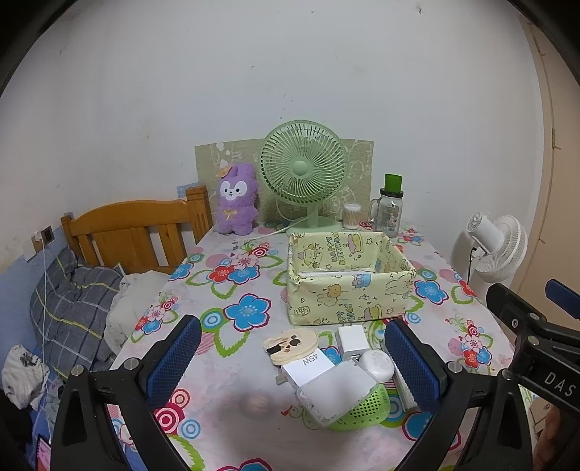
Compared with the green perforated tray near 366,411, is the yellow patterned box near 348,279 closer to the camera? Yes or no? No
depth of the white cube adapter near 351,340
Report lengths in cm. Roughly 29 cm
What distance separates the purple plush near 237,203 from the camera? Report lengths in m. Roughly 0.64 m
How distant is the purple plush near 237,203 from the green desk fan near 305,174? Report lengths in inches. Roughly 10 in
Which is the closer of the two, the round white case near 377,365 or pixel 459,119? The round white case near 377,365
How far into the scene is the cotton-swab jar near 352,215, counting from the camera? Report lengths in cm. Roughly 68 cm
